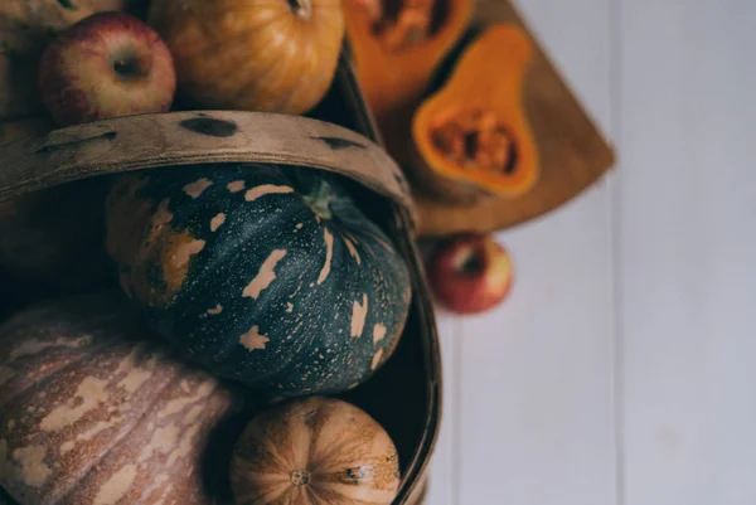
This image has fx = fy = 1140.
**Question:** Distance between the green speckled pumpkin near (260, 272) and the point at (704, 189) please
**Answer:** 486 millimeters

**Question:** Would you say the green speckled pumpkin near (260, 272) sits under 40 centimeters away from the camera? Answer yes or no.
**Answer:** No

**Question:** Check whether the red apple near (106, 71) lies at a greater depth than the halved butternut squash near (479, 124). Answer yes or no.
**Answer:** No

